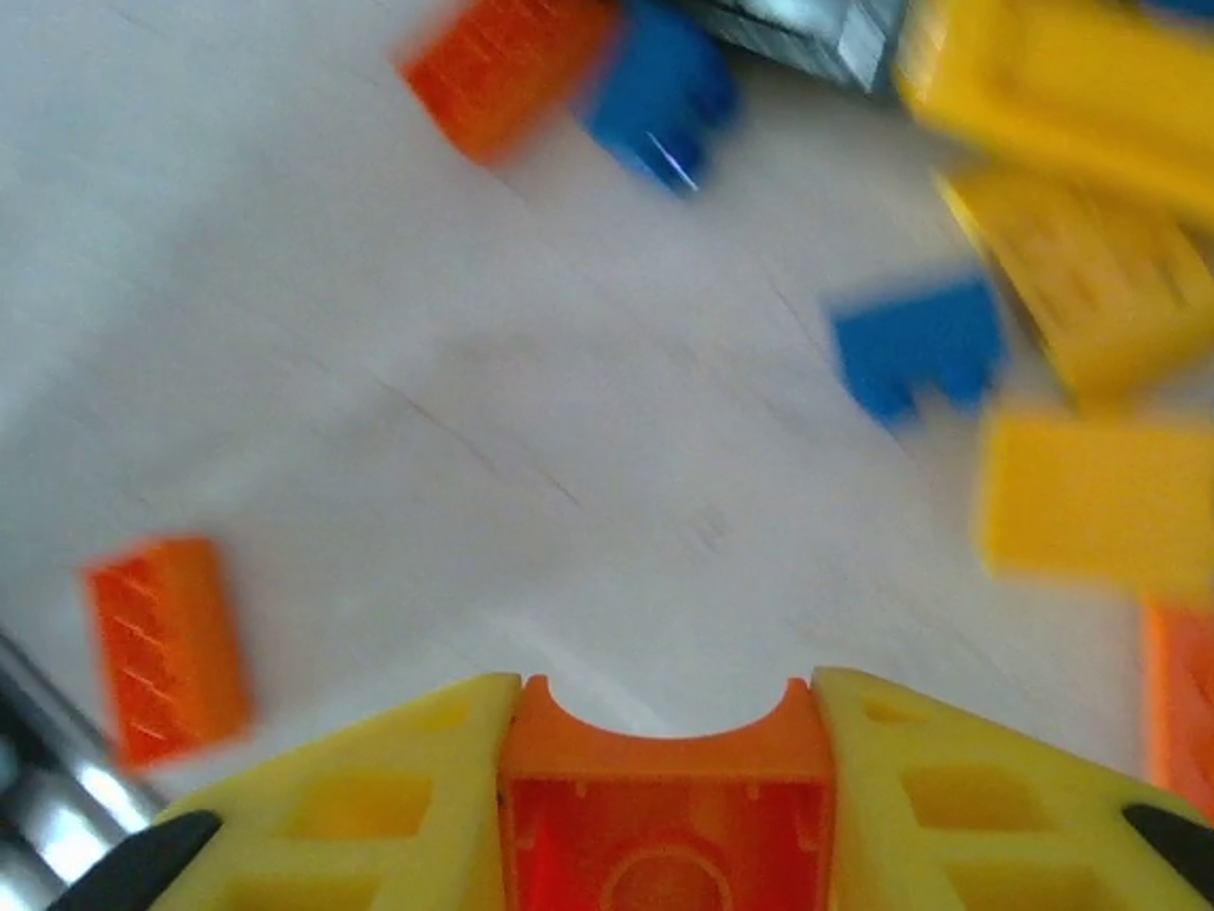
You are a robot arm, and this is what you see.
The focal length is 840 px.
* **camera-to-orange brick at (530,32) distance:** 8 inches.
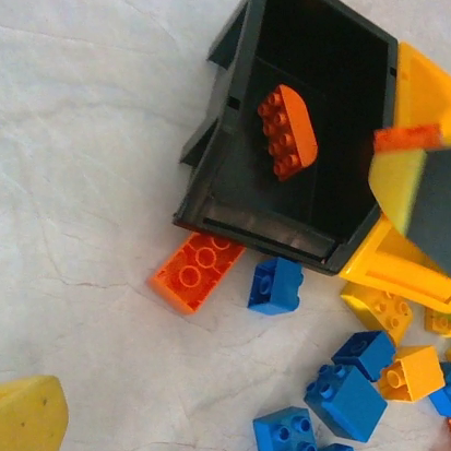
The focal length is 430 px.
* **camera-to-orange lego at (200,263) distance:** 10 inches.
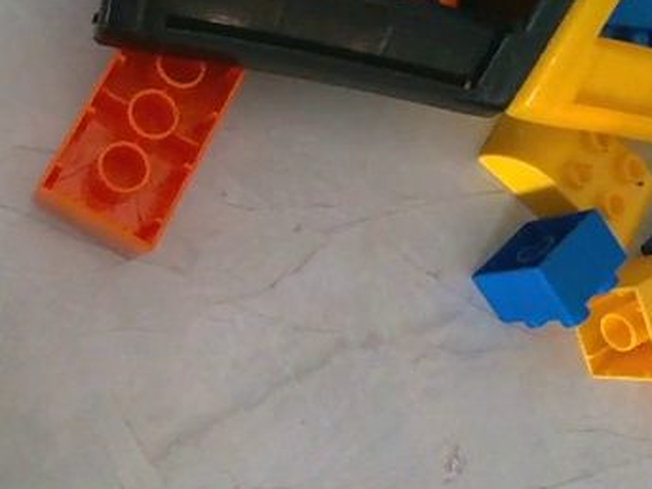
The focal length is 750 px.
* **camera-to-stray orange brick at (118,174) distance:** 7 inches.
